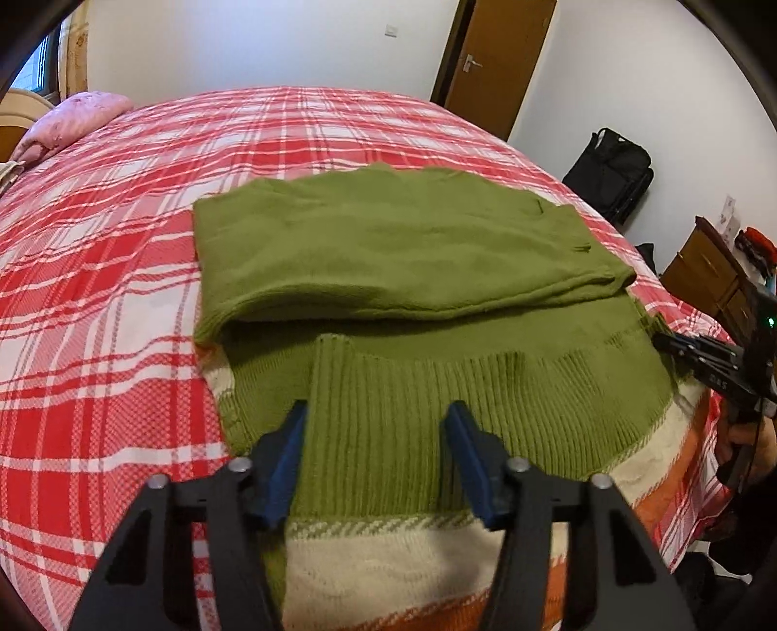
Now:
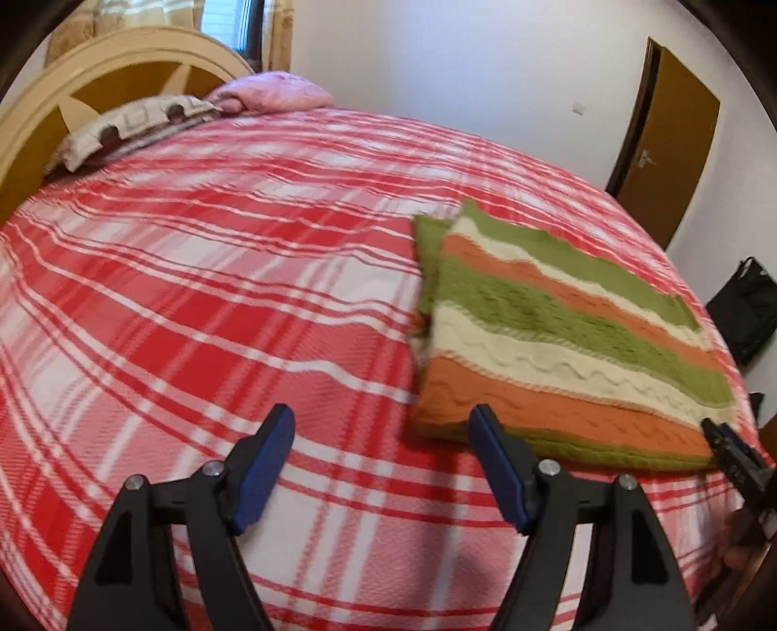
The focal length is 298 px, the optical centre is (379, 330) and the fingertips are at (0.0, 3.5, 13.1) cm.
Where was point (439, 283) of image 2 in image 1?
[217, 279]
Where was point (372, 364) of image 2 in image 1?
[173, 424]
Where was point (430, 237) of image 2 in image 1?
[206, 222]
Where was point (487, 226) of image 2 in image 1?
[276, 182]
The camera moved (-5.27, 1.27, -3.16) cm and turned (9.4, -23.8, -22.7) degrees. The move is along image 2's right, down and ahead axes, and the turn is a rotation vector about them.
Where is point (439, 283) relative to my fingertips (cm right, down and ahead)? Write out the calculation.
Match in image 1: (217, 279)
Lens distortion: too large to triangulate
Depth by eye ≈ 18.2 cm
Right of the camera = (x - centre x) * depth / focal length = (439 - 379) * 18.2 / 298 = 3.7 cm
Down from the camera = (y - centre y) * depth / focal length = (283 - 330) * 18.2 / 298 = -2.9 cm
From the fingertips = (right, down, depth) - fingertips = (3.7, -2.9, 18.2) - (0.0, 3.5, 13.1) = (3.7, -6.4, 5.1) cm
If I closed now, would that point be between the fingertips? no
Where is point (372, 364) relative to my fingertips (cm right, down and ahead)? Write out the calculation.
Match in image 1: (173, 424)
Lens distortion: too large to triangulate
Depth by eye ≈ 15.9 cm
Right of the camera = (x - centre x) * depth / focal length = (372 - 379) * 15.9 / 298 = -0.4 cm
Down from the camera = (y - centre y) * depth / focal length = (364 - 330) * 15.9 / 298 = 1.8 cm
From the fingertips = (right, down, depth) - fingertips = (-0.4, 1.8, 15.9) - (0.0, 3.5, 13.1) = (-0.4, -1.7, 2.8) cm
If I closed now, would that point be between the fingertips? no
